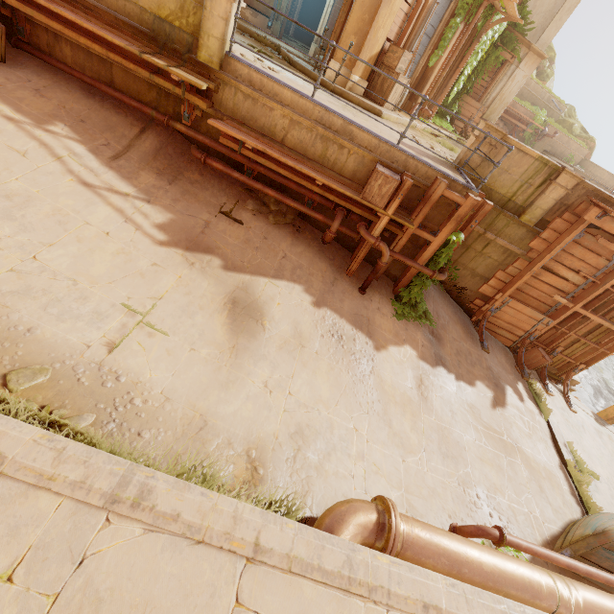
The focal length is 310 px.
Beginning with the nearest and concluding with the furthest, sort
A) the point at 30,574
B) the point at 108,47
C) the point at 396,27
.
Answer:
the point at 30,574, the point at 108,47, the point at 396,27

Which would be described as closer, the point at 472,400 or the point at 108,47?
the point at 108,47

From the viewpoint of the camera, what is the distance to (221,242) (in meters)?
6.36

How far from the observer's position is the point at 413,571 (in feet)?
9.25

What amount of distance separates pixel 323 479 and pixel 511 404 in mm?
6551

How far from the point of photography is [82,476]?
91.6 inches

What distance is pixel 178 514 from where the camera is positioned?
240 centimetres

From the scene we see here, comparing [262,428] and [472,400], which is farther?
[472,400]

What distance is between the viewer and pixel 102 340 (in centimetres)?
407

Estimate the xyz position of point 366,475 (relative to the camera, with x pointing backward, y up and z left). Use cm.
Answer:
(-500, -274, -98)

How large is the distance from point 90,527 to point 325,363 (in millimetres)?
4271

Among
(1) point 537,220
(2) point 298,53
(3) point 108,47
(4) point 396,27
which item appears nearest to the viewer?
(3) point 108,47

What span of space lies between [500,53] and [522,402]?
662 inches

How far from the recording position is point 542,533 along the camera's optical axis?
5.95m

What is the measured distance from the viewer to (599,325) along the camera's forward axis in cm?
1023

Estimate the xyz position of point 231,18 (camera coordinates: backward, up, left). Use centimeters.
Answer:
(-572, 537, 140)

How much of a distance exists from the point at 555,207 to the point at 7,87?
12.7 meters

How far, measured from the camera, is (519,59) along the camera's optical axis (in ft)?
50.7

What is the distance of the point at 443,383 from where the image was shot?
7.49 m

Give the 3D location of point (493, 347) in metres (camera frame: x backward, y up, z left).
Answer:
(-9.98, -1.33, -6.06)

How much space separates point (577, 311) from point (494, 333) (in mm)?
2468

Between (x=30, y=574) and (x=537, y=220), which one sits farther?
(x=537, y=220)

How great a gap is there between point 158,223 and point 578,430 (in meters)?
13.5
